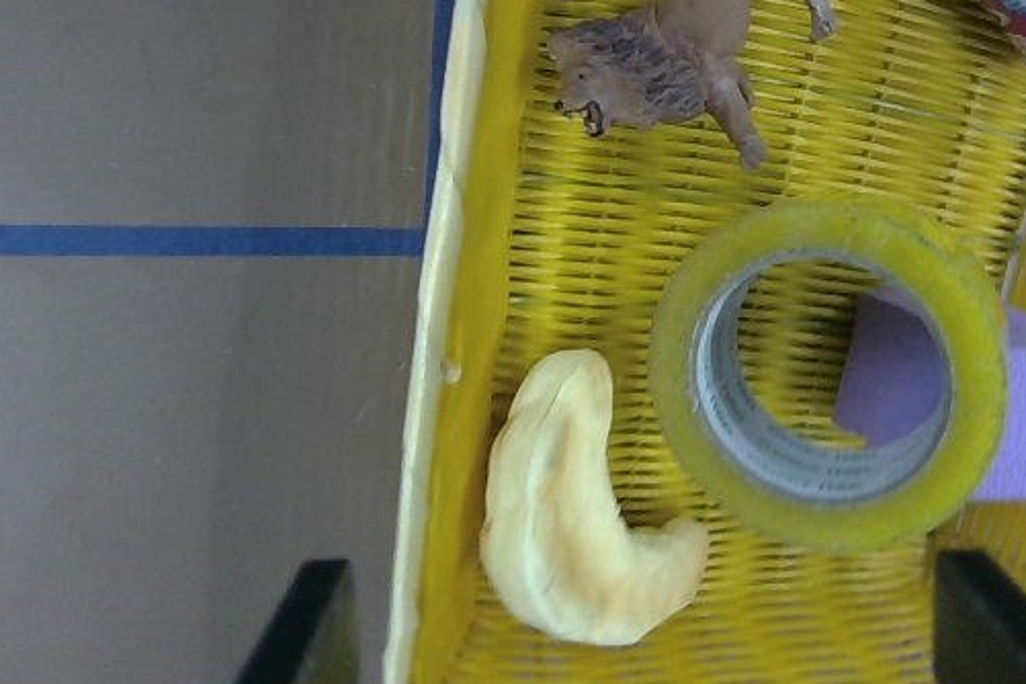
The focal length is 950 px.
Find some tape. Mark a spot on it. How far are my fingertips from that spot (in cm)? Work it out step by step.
Where the fingertips would meet: at (638, 576), depth ~ 16.0 cm
Tape: at (801, 492), depth ~ 28.7 cm
Forward = object depth - fingertip depth = 28.7 - 16.0 = 12.7 cm
Right of the fingertips ~ 5.9 cm
Down from the fingertips ~ 2.0 cm
Total distance = sqrt(forward**2 + right**2 + down**2) = sqrt(12.7**2 + 5.9**2 + 2.0**2) = 14.1 cm
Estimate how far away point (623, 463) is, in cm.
33.6
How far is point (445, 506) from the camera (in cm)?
26.4
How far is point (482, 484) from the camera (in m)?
0.303
